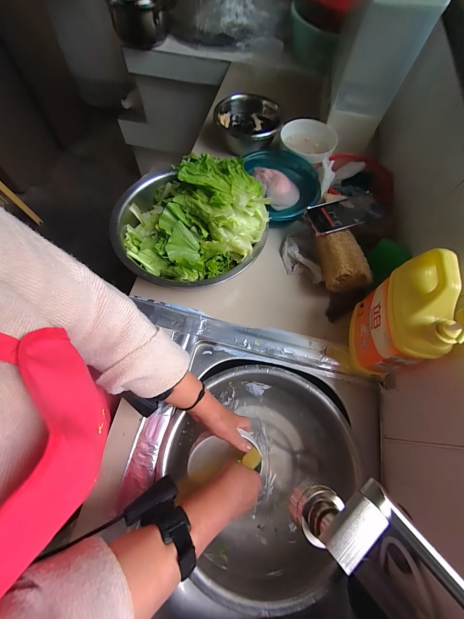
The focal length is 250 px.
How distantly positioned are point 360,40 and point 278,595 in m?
1.082

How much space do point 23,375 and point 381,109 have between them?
1002 millimetres

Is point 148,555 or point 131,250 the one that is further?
point 131,250

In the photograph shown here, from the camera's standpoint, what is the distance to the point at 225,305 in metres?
0.669

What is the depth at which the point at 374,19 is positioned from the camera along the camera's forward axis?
0.553 meters

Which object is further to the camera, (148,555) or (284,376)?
(284,376)

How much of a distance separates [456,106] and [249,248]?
2.096 feet

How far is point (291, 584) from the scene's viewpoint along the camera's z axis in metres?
0.383

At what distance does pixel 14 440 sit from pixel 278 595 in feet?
1.449

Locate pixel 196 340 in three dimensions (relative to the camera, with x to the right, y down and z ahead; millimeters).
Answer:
(-75, 65, 523)

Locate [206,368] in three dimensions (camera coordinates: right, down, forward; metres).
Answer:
(-0.052, 0.119, 0.506)

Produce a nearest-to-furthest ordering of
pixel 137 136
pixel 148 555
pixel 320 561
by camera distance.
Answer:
pixel 148 555
pixel 320 561
pixel 137 136

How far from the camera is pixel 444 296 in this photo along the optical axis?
0.337 m

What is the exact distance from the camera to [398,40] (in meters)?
0.588

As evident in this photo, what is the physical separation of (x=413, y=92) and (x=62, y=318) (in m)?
0.953

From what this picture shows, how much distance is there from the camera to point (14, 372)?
18.0 cm

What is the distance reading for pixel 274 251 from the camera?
621mm

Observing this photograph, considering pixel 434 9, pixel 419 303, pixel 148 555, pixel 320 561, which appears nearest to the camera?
pixel 148 555

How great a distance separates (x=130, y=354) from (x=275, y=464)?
0.368 m

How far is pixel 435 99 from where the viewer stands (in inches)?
25.97

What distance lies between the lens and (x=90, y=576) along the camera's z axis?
0.725 feet

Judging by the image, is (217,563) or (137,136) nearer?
(217,563)

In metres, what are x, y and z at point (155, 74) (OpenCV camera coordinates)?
(-0.333, -1.007, 1.091)
